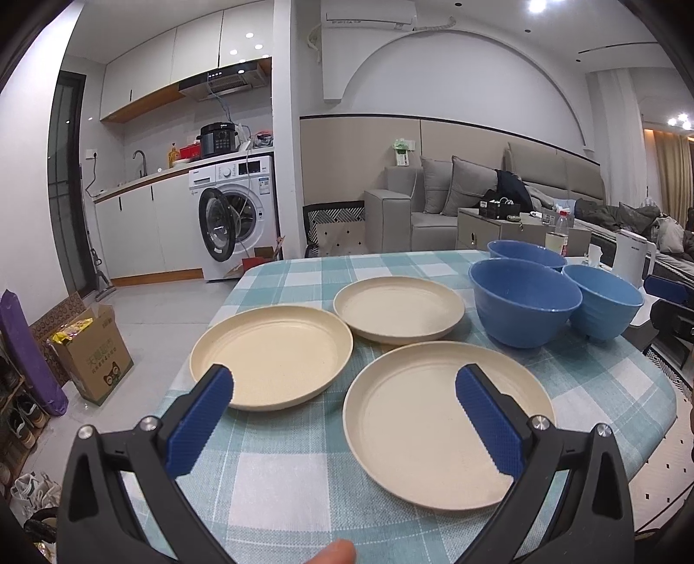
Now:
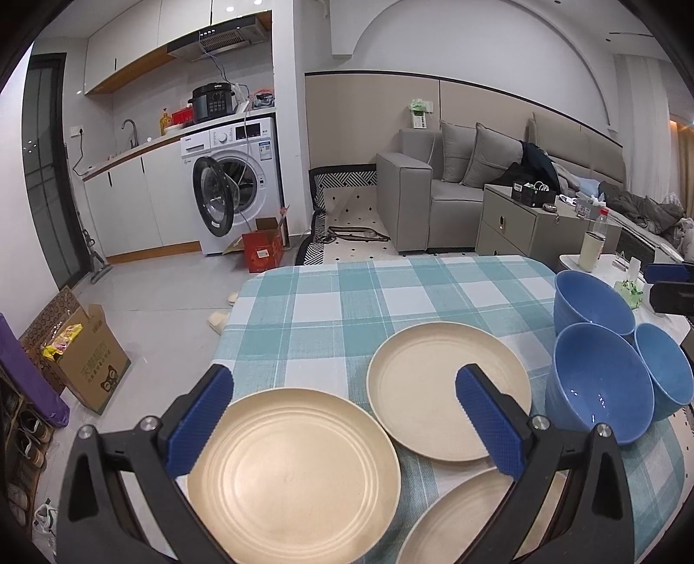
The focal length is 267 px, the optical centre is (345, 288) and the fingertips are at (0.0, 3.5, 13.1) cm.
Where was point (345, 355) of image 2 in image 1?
[321, 299]
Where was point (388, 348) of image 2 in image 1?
[352, 289]
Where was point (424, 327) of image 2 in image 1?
[382, 279]
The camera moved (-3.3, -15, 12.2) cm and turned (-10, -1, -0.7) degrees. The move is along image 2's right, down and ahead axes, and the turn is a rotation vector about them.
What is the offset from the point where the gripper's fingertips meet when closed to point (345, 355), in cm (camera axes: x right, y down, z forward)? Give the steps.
Same point in image 1: (321, 299)
Lens distortion: small
Without the rotation = (321, 299) rotated by (10, 1, 0.7) degrees = (326, 252)
Parallax in y = 252 - 355 = -103 px
Pixels from centre = 252 - 288 = -36 px
Depth = (focal length * move down - pixels from centre * move ahead) / parallax = (267 * (-15) - (-36) * 12.2) / (-103) = (-4005 - (-439.2)) / (-103) = -3565.8 / (-103) = 34.6 cm
Right of the camera: about 0.0 cm
Down from the camera: about 8.9 cm
Offset = (right, down, depth) - fingertips = (0.0, 8.9, 34.6) - (0.0, 3.5, 13.1) = (0.0, 5.4, 21.5) cm
Between the fingers? no
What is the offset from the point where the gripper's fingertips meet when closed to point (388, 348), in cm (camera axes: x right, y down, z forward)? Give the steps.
Same point in image 1: (352, 289)
Lens distortion: small
Without the rotation = (352, 289) rotated by (10, 1, 0.7) degrees = (357, 242)
Parallax in y = 242 - 348 = -106 px
Pixels from centre = 242 - 288 = -46 px
Depth = (focal length * move down - pixels from centre * move ahead) / parallax = (267 * (-15) - (-46) * 12.2) / (-106) = (-4005 - (-561.2)) / (-106) = -3443.8 / (-106) = 32.5 cm
Right of the camera: about 5.4 cm
Down from the camera: about 7.5 cm
Offset = (right, down, depth) - fingertips = (5.4, 7.5, 32.5) - (0.0, 3.5, 13.1) = (5.4, 4.0, 19.4) cm
Between the fingers? no
